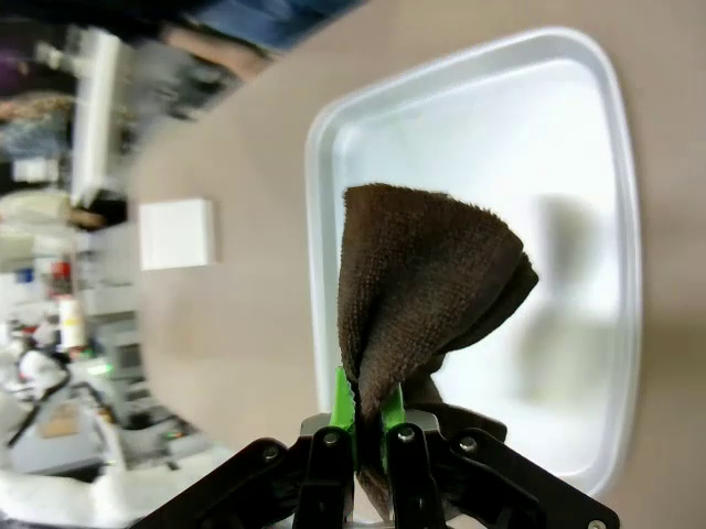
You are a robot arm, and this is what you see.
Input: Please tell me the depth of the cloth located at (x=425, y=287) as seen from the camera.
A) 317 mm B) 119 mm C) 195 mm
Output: B)
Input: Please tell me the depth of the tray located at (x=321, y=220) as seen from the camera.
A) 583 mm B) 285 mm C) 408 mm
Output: C)
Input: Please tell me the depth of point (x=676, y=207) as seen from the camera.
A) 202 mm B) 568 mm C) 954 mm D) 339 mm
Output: A)
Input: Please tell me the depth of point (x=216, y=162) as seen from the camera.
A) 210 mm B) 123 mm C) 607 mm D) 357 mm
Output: C)
